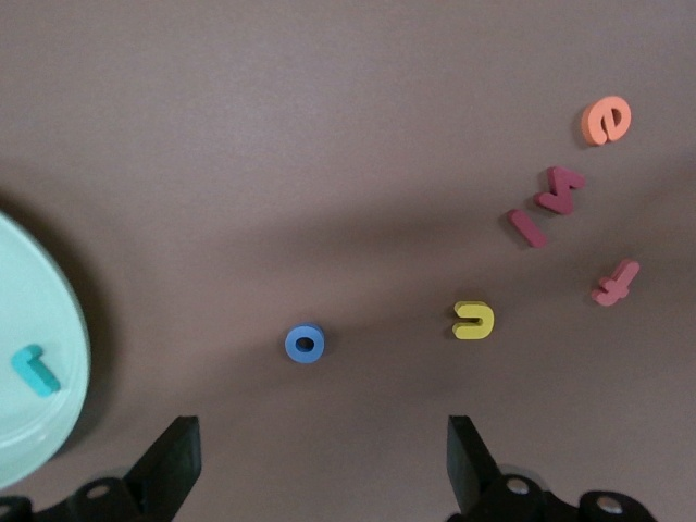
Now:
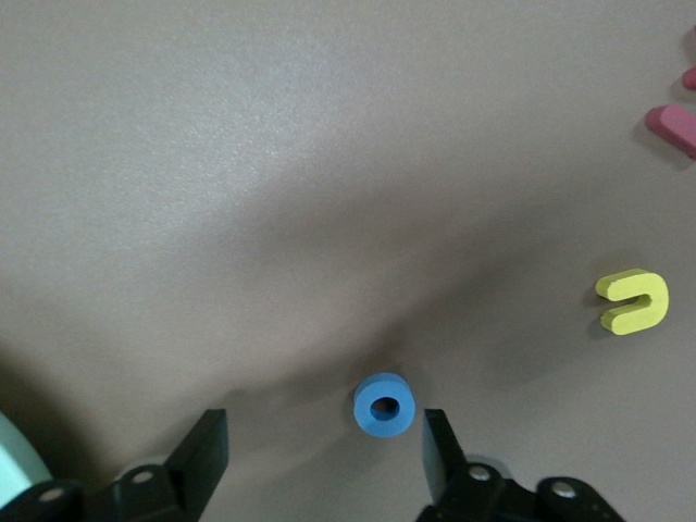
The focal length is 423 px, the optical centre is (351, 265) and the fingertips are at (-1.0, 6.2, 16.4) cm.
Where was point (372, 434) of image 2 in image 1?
[293, 358]
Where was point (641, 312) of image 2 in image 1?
[474, 328]
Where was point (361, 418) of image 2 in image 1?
[288, 346]
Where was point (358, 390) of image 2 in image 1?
[291, 329]
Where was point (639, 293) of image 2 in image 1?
[476, 316]
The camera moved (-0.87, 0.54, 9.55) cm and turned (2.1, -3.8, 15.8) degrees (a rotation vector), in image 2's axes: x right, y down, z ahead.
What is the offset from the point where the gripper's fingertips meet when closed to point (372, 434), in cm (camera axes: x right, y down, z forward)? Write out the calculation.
Match in image 1: (293, 358)
Lens distortion: small
Without the rotation = (293, 358) rotated by (-2.1, 3.8, -15.8) degrees = (350, 382)
Disparity in y = 382 − 434 = -52 px
Pixels from centre = 382 − 265 = 117 px
Depth = (focal length × move down − pixels from centre × move ahead) ÷ disparity = (423 × 0.54 − 117 × 9.55) ÷ (-52) = (228.42 − 1117.35) ÷ (-52) = -888.93 ÷ (-52) = 17.1 cm
Right of the camera = (x − centre x) × depth ÷ focal length = (372 − 351) × 17.1 ÷ 423 = 0.8 cm
Down from the camera = (y − centre y) × depth ÷ focal length = (434 − 265) × 17.1 ÷ 423 = 6.8 cm
From the fingertips = (right, down, depth) − fingertips = (0.8, 6.8, 17.1) − (-1.0, 6.2, 16.4) = (1.8, 0.6, 0.7) cm
Between the fingers? maybe
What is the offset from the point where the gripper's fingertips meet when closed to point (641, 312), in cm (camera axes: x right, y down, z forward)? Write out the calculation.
Match in image 1: (474, 328)
Lens distortion: small
Without the rotation = (474, 328) rotated by (-2.1, 3.8, -15.8) degrees = (521, 304)
Disparity in x = 521 − 641 = -120 px
Pixels from centre = 521 − 351 = 170 px
Depth = (focal length × move right − pixels from centre × move ahead) ÷ disparity = (423 × (-0.87) − 170 × 9.55) ÷ (-120) = (-368.01 − 1623.5) ÷ (-120) = -1991.51 ÷ (-120) = 16.6 cm
Right of the camera = (x − centre x) × depth ÷ focal length = (641 − 351) × 16.6 ÷ 423 = 11.4 cm
Down from the camera = (y − centre y) × depth ÷ focal length = (312 − 265) × 16.6 ÷ 423 = 1.8 cm
From the fingertips = (right, down, depth) − fingertips = (11.4, 1.8, 16.6) − (-1.0, 6.2, 16.4) = (12.4, -4.4, 0.2) cm
Between the fingers? no
